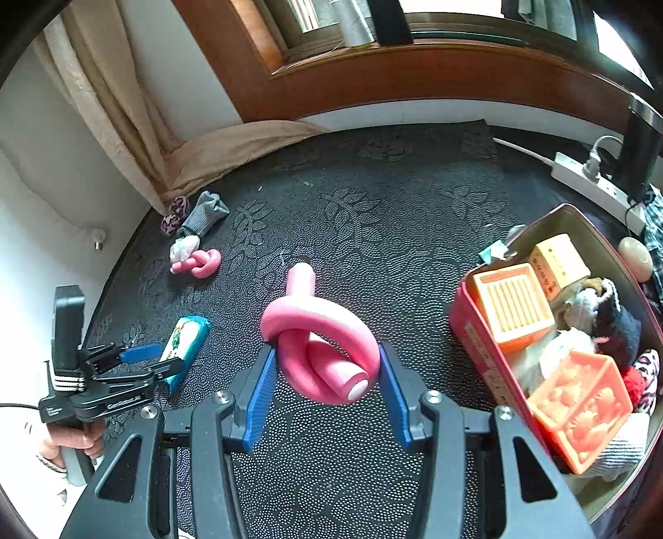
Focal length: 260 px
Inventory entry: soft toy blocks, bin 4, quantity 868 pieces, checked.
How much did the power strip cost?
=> The photo can't show what the power strip cost.
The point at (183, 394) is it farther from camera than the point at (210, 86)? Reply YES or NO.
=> NO
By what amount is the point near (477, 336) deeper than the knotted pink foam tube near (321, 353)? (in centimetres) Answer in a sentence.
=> Subtracting the depth of the knotted pink foam tube near (321, 353) from that of the point near (477, 336) gives 4.5cm.
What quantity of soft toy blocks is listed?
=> The entry lists 868 pieces.
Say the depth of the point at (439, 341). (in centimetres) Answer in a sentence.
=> The camera sees the point at (439, 341) at a depth of 19.8cm.
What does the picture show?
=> Gripper jaws reach toward a knotted pink object on a dark patterned tablecloth, with a bin of toy blocks and rolled fabric to the right and another hand-held gripper to the left.
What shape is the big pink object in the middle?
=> A thick tube tied in a knot
